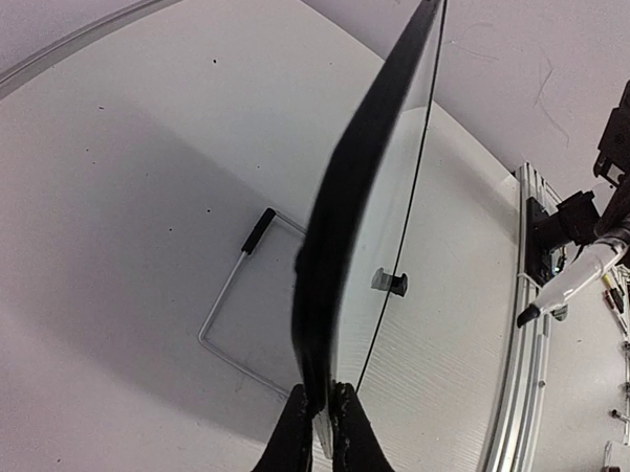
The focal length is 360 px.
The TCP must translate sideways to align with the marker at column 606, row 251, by 8.1 cm right.
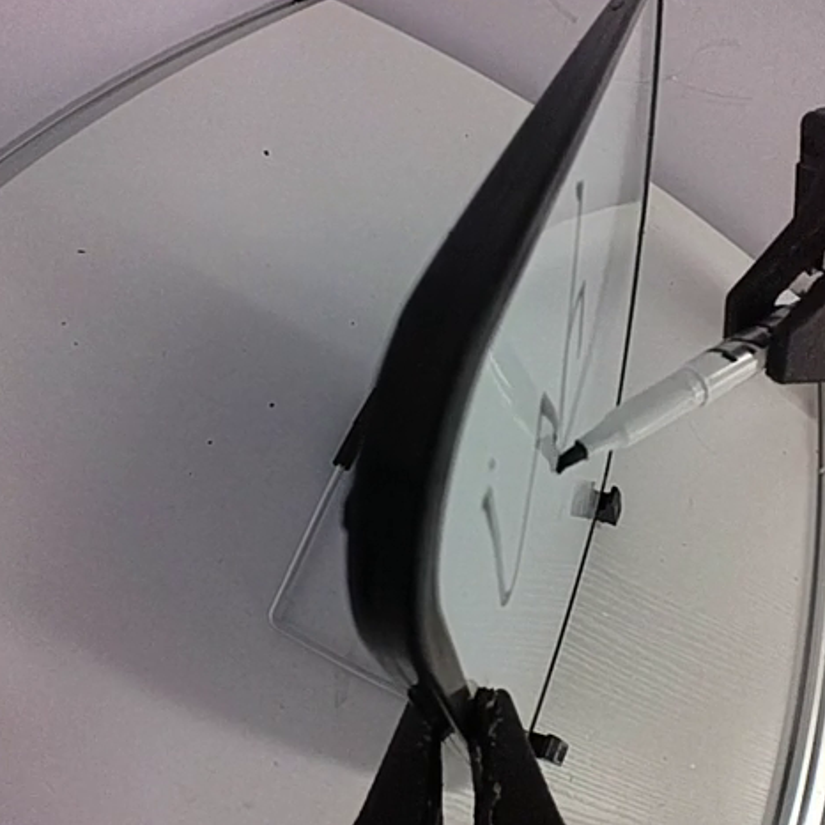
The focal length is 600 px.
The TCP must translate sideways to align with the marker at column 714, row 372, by 5.0 cm right.
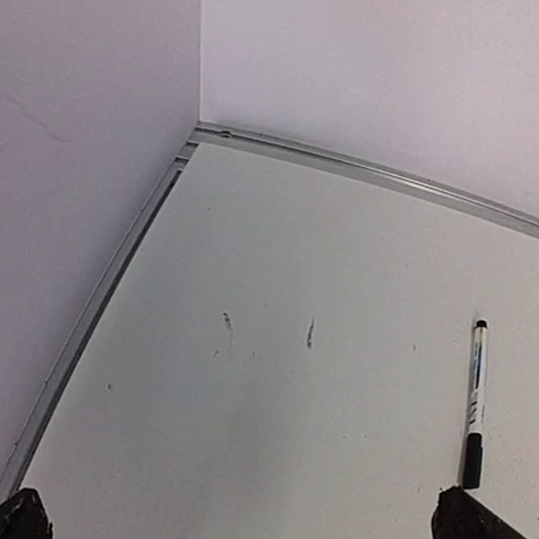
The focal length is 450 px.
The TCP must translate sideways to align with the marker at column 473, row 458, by 16.1 cm right.
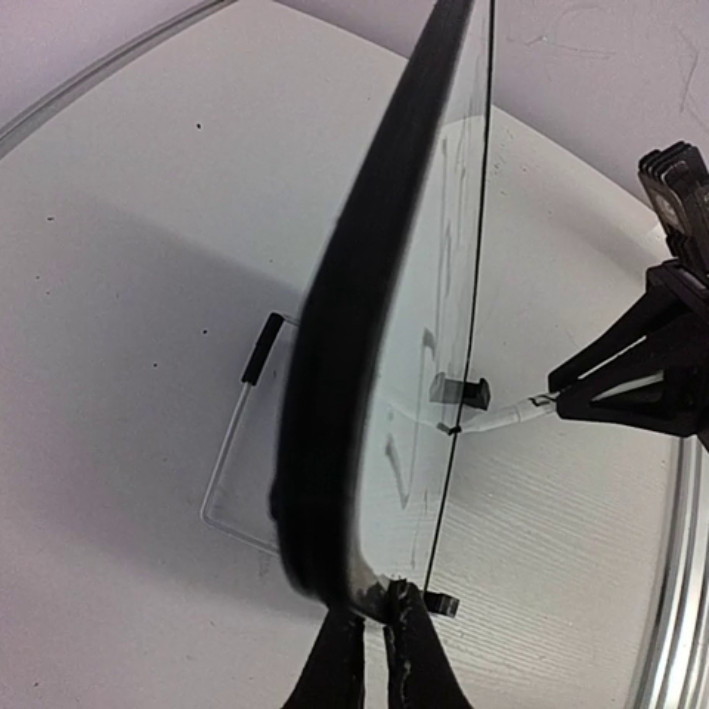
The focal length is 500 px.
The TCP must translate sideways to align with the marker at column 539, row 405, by 7.6 cm right.
